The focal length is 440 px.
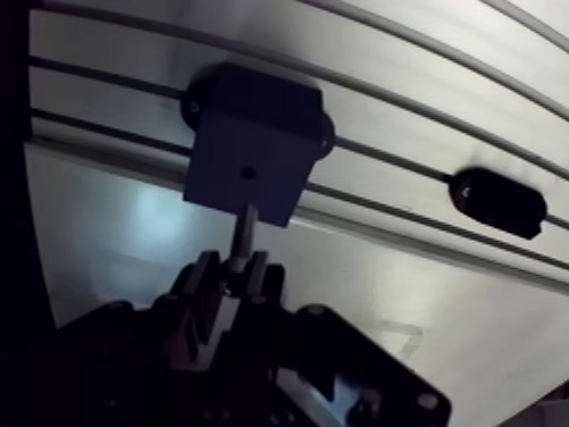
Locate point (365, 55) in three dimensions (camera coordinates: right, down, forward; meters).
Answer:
(0.055, -0.110, 0.284)

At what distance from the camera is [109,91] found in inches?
12.34

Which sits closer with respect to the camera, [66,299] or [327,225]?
[327,225]

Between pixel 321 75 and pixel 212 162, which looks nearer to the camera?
pixel 212 162

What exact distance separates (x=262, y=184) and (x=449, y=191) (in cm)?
17.2

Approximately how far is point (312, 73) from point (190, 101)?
0.091 metres

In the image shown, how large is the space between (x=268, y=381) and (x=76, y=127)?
319mm

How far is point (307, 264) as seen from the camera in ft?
1.360

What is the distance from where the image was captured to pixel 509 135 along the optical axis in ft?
1.030

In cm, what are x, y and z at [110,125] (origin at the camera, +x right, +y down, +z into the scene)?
(-14.4, -7.3, 33.4)

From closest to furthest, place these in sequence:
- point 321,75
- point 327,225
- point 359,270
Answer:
1. point 321,75
2. point 327,225
3. point 359,270

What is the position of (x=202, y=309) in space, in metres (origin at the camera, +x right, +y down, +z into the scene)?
(-0.028, 0.032, 0.144)

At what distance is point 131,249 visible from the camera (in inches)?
16.33

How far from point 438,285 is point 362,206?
130 mm

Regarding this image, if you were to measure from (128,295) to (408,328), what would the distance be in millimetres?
323

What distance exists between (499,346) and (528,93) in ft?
1.167

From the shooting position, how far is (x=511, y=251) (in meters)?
0.402

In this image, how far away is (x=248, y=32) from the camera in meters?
0.278

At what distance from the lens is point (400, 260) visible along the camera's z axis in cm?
40.3

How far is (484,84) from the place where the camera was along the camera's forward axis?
0.288 m

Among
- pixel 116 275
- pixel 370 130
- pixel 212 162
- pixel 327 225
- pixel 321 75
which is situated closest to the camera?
pixel 212 162

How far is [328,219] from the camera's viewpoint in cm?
38.5

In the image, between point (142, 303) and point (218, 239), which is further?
point (142, 303)
